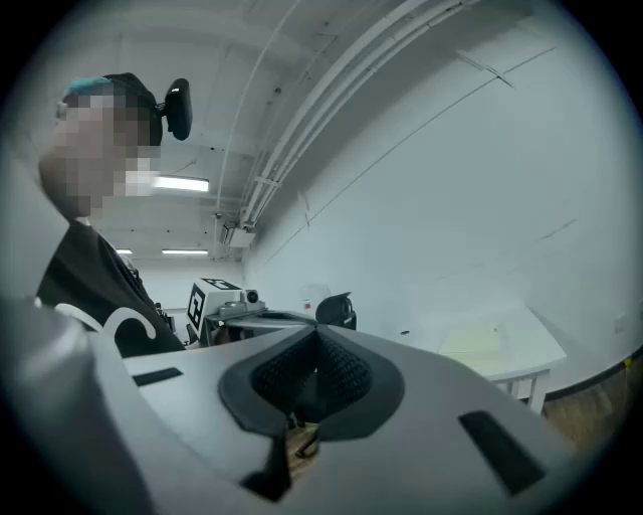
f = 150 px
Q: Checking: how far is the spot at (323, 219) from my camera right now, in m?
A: It's 1.792 m away.
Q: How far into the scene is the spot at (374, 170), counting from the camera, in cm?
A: I'd estimate 123.2 cm.
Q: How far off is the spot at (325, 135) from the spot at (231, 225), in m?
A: It's about 2.734 m.
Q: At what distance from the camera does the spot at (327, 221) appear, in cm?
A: The camera is 173.9 cm from the spot at (327, 221).
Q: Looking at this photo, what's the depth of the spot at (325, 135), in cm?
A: It's 174.6 cm away.
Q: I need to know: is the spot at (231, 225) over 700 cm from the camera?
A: no
